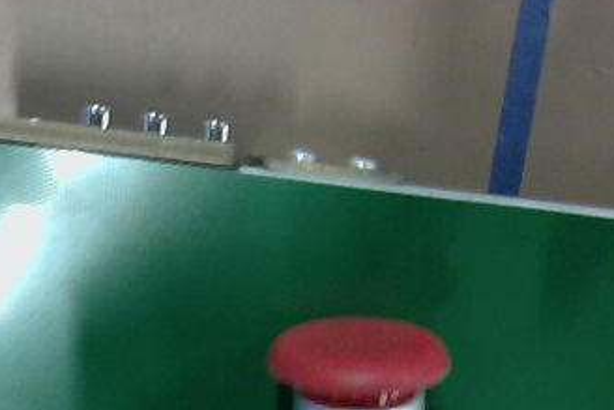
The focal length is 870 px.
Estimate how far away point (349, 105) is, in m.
0.269
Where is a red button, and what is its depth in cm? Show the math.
Position in the image: (345, 362)
Edges: (270, 362), (450, 362)
Size in pixels = 450 - 270 = 180 px
True size ≈ 4.3 cm
Depth = focal length × true size / size in pixels = 870 × 4.3 / 180 = 20.8 cm
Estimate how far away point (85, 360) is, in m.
0.213
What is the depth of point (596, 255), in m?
0.208
